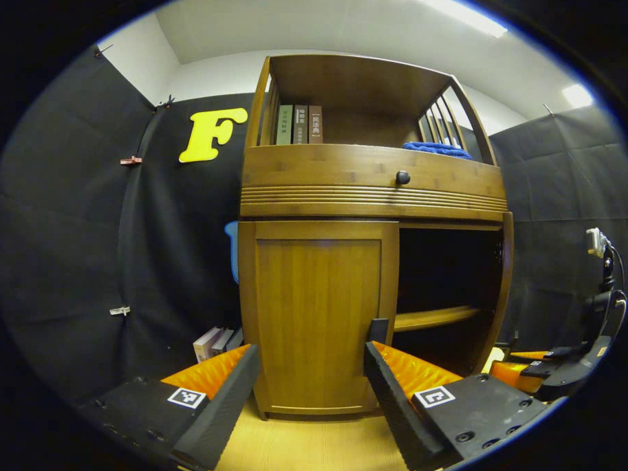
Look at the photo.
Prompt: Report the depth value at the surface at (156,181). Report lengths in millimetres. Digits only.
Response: 773

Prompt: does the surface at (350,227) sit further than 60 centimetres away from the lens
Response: no

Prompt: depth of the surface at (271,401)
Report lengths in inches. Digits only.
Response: 14.3

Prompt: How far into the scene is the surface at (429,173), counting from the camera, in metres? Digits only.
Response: 0.374

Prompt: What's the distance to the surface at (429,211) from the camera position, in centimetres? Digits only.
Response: 36.9

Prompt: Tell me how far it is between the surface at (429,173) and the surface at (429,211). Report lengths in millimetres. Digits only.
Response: 88

